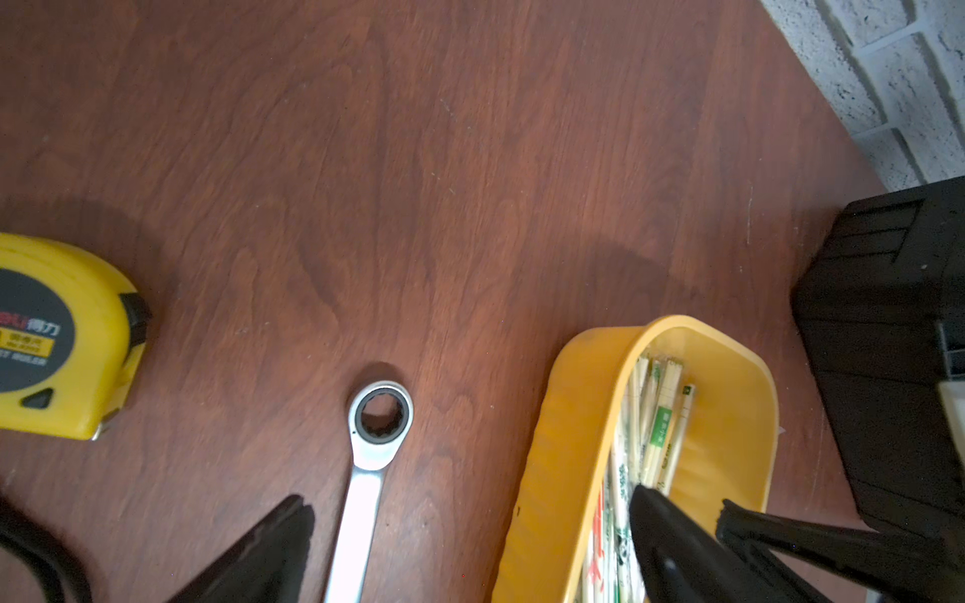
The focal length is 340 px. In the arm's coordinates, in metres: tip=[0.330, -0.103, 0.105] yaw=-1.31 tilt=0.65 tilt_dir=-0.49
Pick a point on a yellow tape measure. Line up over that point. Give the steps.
Yellow tape measure: at (82, 355)
Spot straight below the gripper: (402, 413)
Offset right in the picture ≈ -0.105 m
Offset up in the picture ≈ 0.036 m
Picture right, in the arm's axes = (cos(yaw), sin(yaw)) = (cos(-1.31), sin(-1.31)) = (0.258, -0.966)
Picture up, in the arm's axes = (-sin(yaw), cos(yaw)) = (0.966, 0.258)
Move = offset right × picture right + offset up × picture up = -0.105 × (0.258, -0.966) + 0.036 × (0.966, 0.258) = (0.008, 0.111) m
Goal = tip + move = (0.330, -0.103) + (0.008, 0.111) = (0.338, 0.008) m
Length of the move = √(0.008² + 0.111²) = 0.111 m
Lined up before the move (within 0.02 m)? 0.111 ≥ 0.02, so no
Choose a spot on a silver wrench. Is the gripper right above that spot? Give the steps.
Silver wrench: at (373, 446)
Spot straight below the gripper: (402, 413)
Offset right in the picture ≈ -0.014 m
Offset up in the picture ≈ -0.013 m
Picture right, in the arm's axes = (cos(yaw), sin(yaw)) = (cos(-1.31), sin(-1.31)) = (0.258, -0.966)
Picture up, in the arm's axes = (-sin(yaw), cos(yaw)) = (0.966, 0.258)
Move = offset right × picture right + offset up × picture up = -0.014 × (0.258, -0.966) + (-0.013) × (0.966, 0.258) = (-0.016, 0.010) m
Goal = tip + move = (0.330, -0.103) + (-0.016, 0.010) = (0.314, -0.093) m
Length of the move = √((-0.016)² + 0.010²) = 0.019 m
Lined up (within 0.02 m)? 0.019 < 0.02, so yes
